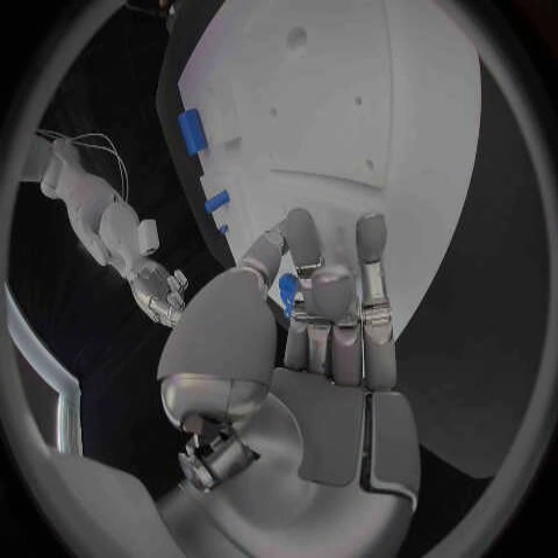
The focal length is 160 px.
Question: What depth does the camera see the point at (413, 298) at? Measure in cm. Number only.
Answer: 9.0

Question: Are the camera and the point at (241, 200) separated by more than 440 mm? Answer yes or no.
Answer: no

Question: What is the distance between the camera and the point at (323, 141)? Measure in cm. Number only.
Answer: 8.1

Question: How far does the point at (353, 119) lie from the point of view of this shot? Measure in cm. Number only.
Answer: 6.1

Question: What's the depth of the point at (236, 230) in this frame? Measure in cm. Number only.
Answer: 26.2

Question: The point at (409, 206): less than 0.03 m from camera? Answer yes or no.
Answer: no

